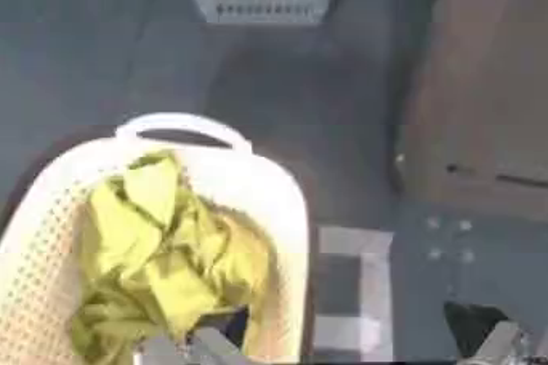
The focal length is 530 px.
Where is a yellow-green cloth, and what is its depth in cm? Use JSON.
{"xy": [177, 263], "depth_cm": 55.2}
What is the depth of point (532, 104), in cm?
54.3
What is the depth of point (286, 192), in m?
0.515
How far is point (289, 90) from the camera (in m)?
0.826
